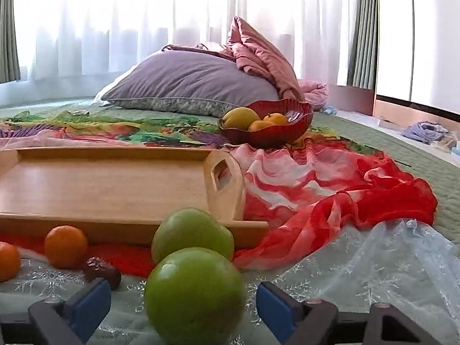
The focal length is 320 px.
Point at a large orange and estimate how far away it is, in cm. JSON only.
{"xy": [66, 245], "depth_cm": 22.7}
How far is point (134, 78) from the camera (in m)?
1.123
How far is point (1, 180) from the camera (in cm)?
37.9
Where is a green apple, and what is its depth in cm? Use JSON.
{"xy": [194, 292], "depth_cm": 14.8}
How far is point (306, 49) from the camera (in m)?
1.547
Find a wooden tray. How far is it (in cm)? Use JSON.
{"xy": [117, 193], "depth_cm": 34.5}
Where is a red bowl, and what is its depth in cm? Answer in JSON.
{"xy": [272, 136], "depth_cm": 59.3}
